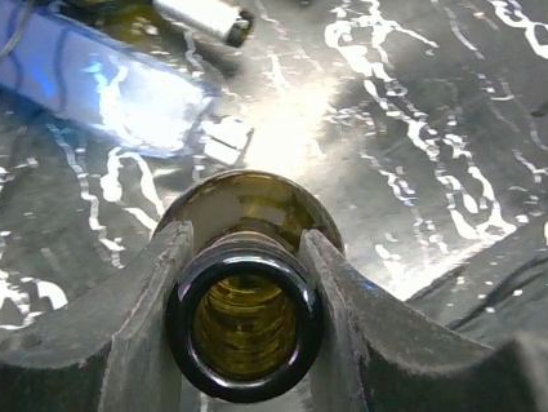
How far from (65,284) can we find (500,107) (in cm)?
36.9

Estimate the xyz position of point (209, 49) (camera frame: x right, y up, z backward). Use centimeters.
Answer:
(-5.2, 12.6, -44.1)

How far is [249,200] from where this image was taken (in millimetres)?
170

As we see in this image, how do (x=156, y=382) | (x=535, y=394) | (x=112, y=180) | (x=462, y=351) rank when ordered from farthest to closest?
(x=112, y=180) → (x=156, y=382) → (x=462, y=351) → (x=535, y=394)

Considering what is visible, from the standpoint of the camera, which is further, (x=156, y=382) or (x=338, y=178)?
(x=338, y=178)

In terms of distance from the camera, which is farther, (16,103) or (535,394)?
(16,103)

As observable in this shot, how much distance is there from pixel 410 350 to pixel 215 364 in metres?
0.054

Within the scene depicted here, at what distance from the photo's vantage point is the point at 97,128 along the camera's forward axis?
0.352m

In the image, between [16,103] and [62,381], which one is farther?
[16,103]

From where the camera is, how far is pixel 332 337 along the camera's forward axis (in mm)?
97

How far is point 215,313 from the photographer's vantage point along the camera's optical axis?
128mm

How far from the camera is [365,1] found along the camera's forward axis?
1.500ft

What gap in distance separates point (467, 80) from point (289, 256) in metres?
0.389

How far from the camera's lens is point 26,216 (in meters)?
0.414

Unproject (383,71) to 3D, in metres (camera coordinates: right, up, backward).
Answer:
(0.089, 0.110, -0.451)

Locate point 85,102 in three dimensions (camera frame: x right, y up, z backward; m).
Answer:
(-0.121, 0.067, -0.351)

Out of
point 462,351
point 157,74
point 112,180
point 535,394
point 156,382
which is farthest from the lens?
point 112,180

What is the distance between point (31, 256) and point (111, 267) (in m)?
0.060

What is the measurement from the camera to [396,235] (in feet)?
1.427

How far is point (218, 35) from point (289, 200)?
24.7 cm

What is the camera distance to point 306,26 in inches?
17.74

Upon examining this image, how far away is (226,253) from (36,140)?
35.7 cm

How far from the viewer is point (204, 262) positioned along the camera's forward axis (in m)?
0.115
